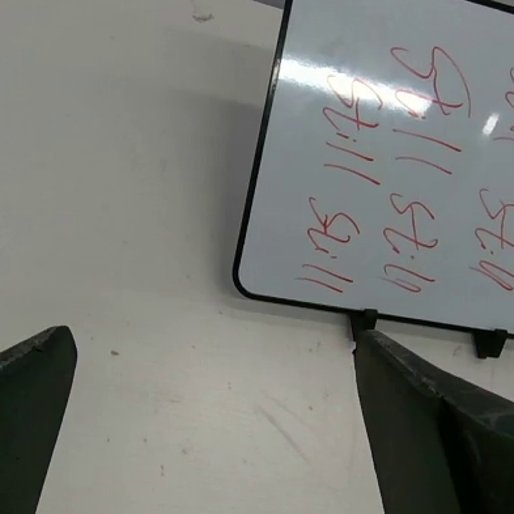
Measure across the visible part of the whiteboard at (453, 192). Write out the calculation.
True size ≈ 29.6 cm
Endpoints: (427, 324), (491, 1)
Apparent size = √((491 − 427)² + (324 − 1)²) = 329 px
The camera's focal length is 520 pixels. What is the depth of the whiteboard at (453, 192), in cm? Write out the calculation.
Depth = focal length × true size / apparent size = 520 × 29.6 / 329 = 46.8 cm
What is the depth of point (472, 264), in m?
0.502
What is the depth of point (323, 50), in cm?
43.5
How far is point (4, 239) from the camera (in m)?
0.471
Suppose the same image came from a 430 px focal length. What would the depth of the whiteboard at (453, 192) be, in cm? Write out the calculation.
Depth = focal length × true size / apparent size = 430 × 29.6 / 329 = 38.7 cm
